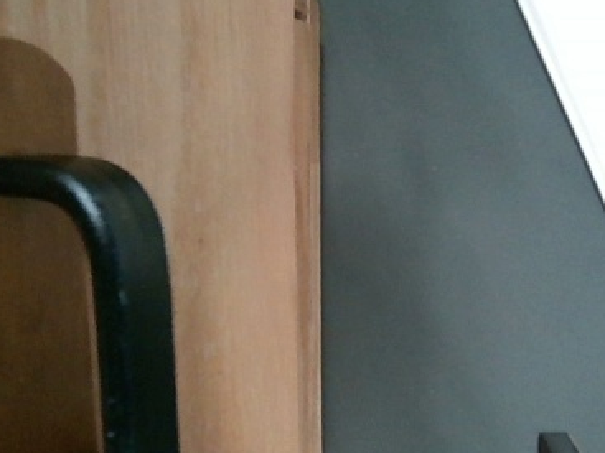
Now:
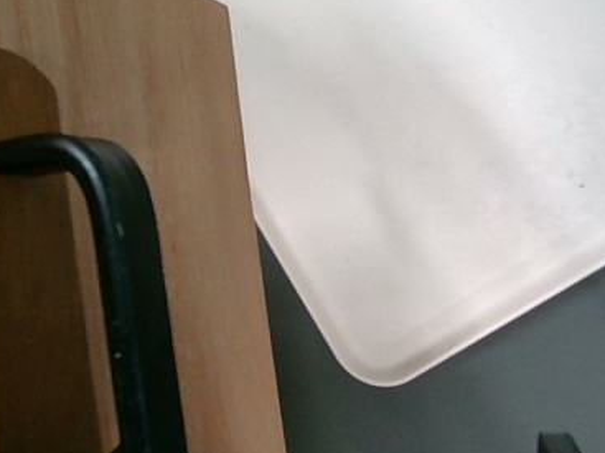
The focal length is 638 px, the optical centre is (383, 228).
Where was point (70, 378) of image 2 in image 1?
moved
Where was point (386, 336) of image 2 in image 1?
out of view
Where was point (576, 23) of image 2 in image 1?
out of view
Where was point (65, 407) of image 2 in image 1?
moved
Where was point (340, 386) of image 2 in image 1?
out of view
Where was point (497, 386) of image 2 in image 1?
out of view
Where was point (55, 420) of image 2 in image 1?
moved
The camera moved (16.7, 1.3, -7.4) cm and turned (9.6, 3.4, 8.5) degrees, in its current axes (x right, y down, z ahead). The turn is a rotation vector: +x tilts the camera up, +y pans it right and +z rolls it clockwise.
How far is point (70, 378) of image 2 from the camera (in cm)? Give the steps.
Same point in image 1: it moved, so can't triangulate
Depth by eye: about 14.3 cm
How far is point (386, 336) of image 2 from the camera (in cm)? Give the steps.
Same point in image 1: out of view, so can't triangulate
Depth by eye: about 39.7 cm
